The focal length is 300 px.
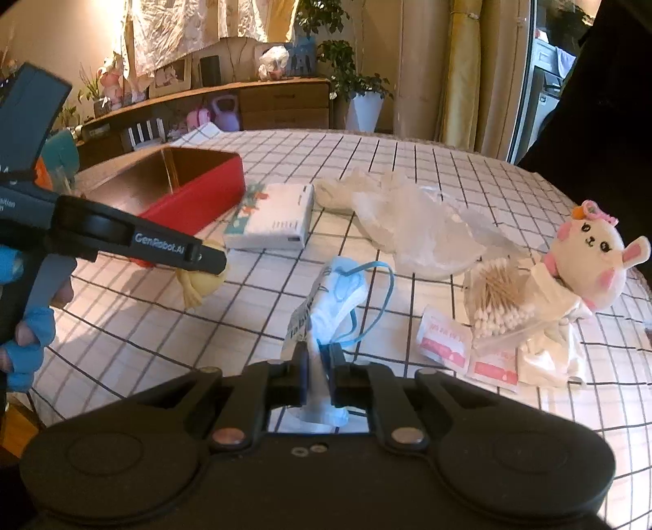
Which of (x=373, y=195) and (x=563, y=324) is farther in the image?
(x=373, y=195)

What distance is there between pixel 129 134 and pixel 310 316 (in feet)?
7.059

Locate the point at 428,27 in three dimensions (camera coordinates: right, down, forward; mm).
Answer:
(566, -1317, 1118)

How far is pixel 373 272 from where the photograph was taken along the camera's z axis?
0.284m

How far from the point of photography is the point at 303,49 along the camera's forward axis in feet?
4.845

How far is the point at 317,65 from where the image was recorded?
156.6 centimetres

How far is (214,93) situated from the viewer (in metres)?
1.467

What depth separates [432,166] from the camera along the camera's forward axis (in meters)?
0.483

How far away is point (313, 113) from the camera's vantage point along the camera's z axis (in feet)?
5.092

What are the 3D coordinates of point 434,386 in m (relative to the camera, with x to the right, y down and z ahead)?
(0.032, 0.031, 0.078)

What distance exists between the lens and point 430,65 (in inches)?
49.99

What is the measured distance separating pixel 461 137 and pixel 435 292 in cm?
150.1

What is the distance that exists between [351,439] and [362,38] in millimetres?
1976

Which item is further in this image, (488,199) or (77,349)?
(488,199)

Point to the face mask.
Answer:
(331, 302)

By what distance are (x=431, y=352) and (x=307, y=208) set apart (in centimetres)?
20.8

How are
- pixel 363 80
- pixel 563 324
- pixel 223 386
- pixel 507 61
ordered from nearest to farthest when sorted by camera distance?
1. pixel 223 386
2. pixel 563 324
3. pixel 507 61
4. pixel 363 80

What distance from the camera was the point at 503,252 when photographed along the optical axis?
0.985ft
